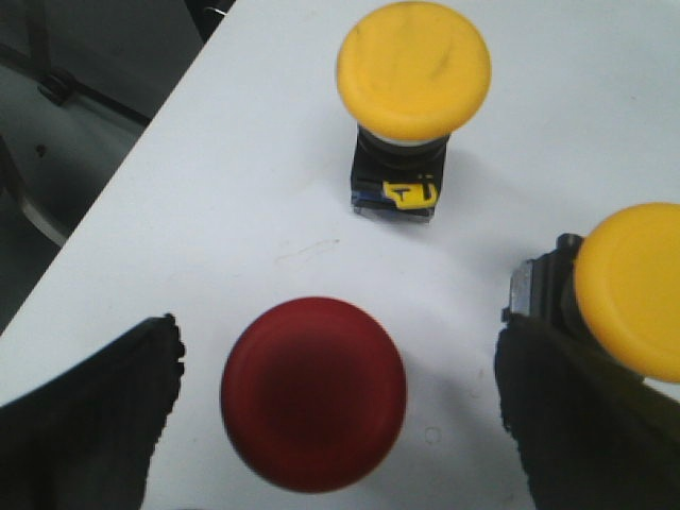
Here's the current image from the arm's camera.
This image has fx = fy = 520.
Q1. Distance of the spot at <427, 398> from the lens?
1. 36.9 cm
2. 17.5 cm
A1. 2.

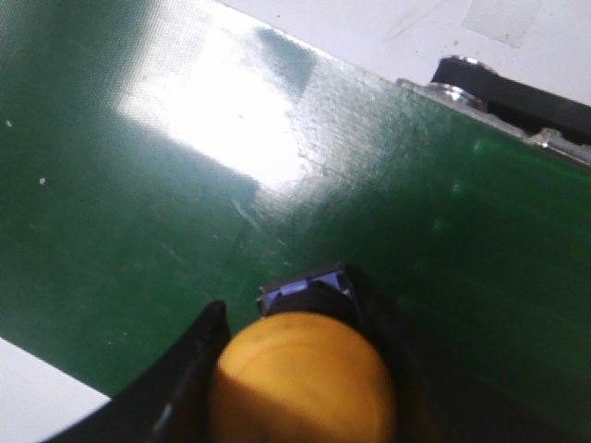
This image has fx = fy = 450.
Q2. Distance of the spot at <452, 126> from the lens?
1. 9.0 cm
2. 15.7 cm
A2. 2.

